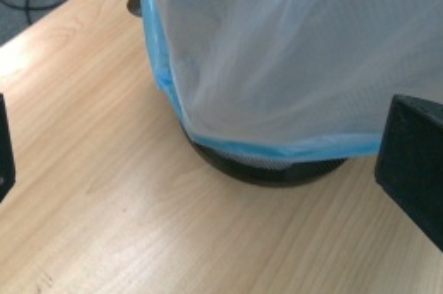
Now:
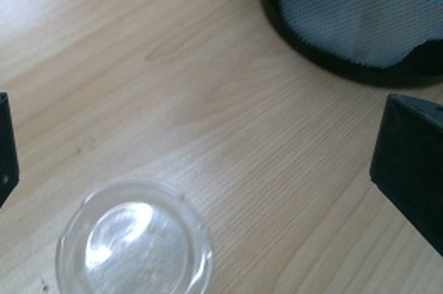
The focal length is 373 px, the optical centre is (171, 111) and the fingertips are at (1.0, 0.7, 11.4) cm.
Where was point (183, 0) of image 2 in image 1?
[115, 128]
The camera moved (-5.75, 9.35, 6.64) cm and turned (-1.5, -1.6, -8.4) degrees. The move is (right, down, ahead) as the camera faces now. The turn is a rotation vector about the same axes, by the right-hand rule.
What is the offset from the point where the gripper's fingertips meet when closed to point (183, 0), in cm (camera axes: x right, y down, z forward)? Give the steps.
Same point in image 1: (115, 128)
Lens distortion: small
Corrected for the turn = (115, 128) rotated by (1.5, 1.6, 8.4) degrees = (124, 111)
Shift in y = 111 - 0 = 111 px
Pixels from centre = 111 - 111 = 0 px
Depth = (focal length * move down - pixels from centre * move ahead) / shift = (373 * 9.35 - 0 * 6.64) / 111 = (3487.55 - 0) / 111 = 3487.55 / 111 = 31.4 cm
Right of the camera = (x - centre x) * depth / focal length = (183 - 171) * 31.4 / 373 = 1.0 cm
Down from the camera = (y - centre y) * depth / focal length = (0 - 111) * 31.4 / 373 = -9.3 cm
Offset = (right, down, depth) - fingertips = (1.0, -9.3, 31.4) - (1.0, 0.7, 11.4) = (0.0, -10.0, 20.0) cm
Between the fingers? no
